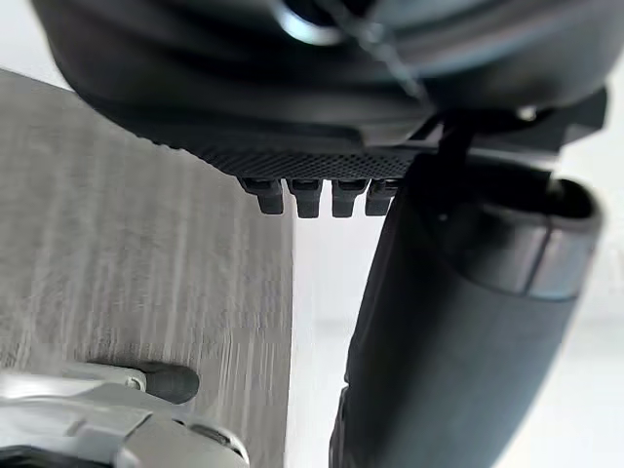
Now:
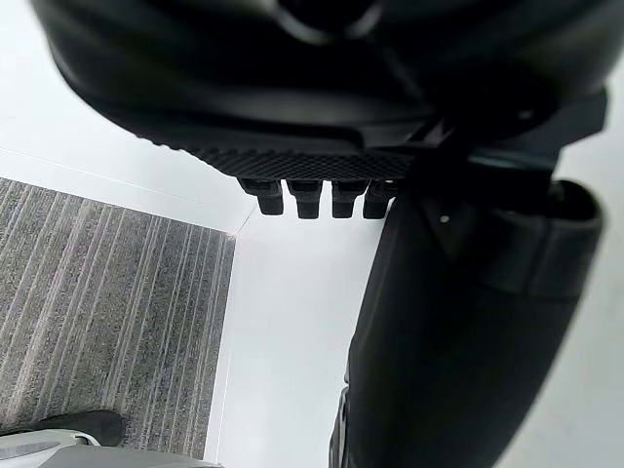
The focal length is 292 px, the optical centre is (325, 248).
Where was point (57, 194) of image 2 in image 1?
hidden
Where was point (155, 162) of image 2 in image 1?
hidden
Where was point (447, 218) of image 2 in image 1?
on the gripper
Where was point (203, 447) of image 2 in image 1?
[291, 321]
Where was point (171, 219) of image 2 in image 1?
hidden
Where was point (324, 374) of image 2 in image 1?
hidden
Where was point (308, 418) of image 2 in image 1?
hidden
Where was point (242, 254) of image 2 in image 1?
hidden
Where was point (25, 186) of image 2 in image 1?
hidden
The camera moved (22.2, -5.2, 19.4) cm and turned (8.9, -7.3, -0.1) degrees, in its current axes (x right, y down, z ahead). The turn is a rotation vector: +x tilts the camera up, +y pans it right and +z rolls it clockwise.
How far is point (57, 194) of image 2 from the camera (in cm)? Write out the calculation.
Same point in image 1: hidden, so can't triangulate
Depth ≈ 52.4 cm
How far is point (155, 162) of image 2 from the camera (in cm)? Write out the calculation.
Same point in image 1: hidden, so can't triangulate
Depth ≈ 47.3 cm
